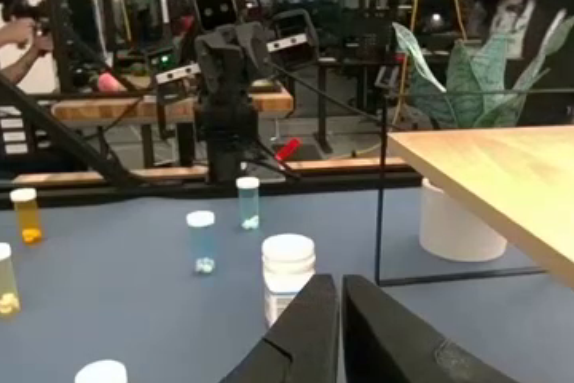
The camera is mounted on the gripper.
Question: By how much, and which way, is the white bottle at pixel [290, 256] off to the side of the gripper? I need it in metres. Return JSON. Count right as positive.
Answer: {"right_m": -0.018}

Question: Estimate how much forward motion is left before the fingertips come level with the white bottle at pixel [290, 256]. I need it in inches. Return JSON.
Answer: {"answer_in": 9.8}

